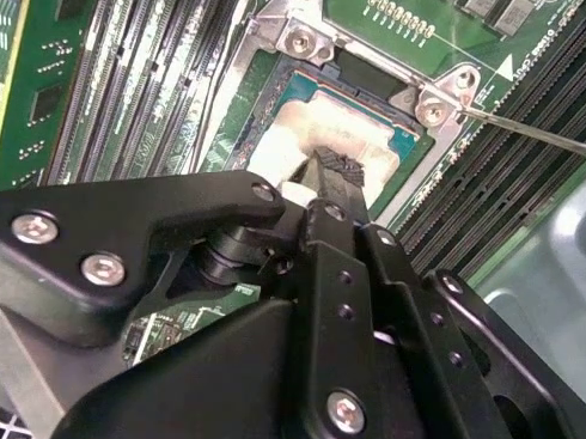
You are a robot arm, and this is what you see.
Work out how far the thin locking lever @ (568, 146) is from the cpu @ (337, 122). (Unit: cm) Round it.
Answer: The thin locking lever @ (568, 146) and the cpu @ (337, 122) are 6 cm apart.
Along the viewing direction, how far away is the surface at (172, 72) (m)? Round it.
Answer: The z-distance from the camera to the surface at (172, 72) is 0.14 m.
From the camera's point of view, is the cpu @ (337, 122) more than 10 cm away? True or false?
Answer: true
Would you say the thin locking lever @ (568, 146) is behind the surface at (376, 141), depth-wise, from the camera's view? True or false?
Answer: false
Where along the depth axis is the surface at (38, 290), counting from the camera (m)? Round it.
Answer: The surface at (38, 290) lies at roughly 0.06 m from the camera.
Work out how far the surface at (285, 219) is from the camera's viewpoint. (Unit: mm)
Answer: In this image, the depth of the surface at (285, 219) is roughly 118 mm.
